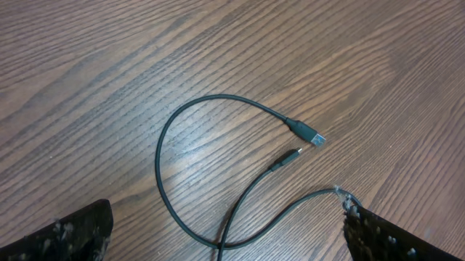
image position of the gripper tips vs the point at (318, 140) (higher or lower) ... lower
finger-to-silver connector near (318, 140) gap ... 7.5 in
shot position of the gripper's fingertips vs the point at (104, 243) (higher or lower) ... higher
